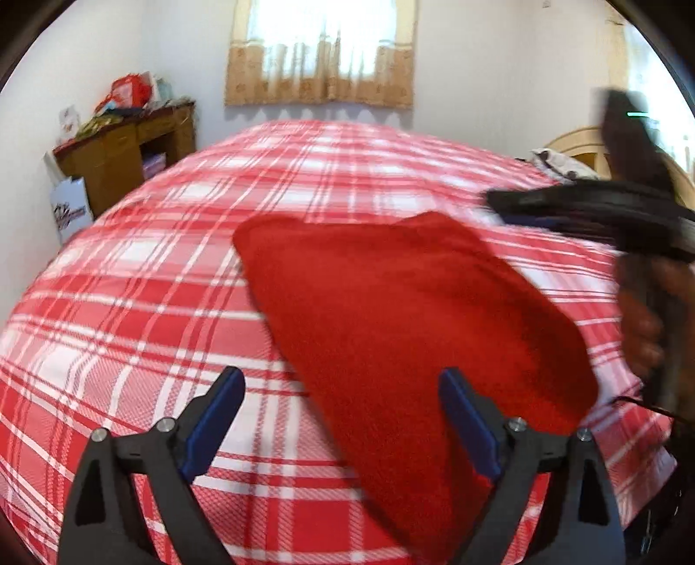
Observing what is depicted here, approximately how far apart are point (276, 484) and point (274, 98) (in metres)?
2.363

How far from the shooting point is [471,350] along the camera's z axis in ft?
0.436

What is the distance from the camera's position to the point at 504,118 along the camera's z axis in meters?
1.671

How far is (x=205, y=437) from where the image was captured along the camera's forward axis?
0.069 metres

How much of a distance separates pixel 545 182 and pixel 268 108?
6.900 feet

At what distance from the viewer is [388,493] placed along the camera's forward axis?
0.097 metres

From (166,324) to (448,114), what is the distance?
2484 millimetres

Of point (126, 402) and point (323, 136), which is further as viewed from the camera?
point (323, 136)

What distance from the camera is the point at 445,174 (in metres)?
0.565

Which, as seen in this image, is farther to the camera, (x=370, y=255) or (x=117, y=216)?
(x=117, y=216)

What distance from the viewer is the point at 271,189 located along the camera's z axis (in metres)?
0.397

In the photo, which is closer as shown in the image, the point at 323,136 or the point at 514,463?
the point at 514,463

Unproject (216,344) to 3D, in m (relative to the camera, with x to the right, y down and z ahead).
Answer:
(-0.092, 0.036, 0.181)

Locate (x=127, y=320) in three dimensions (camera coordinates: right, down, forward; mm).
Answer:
(-186, 21, 178)

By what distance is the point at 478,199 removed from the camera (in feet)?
1.507

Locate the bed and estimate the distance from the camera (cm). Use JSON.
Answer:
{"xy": [130, 304], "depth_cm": 19.1}

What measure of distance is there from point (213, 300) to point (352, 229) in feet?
0.439

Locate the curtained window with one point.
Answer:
(322,48)

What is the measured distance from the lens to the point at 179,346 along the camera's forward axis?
17.3 cm
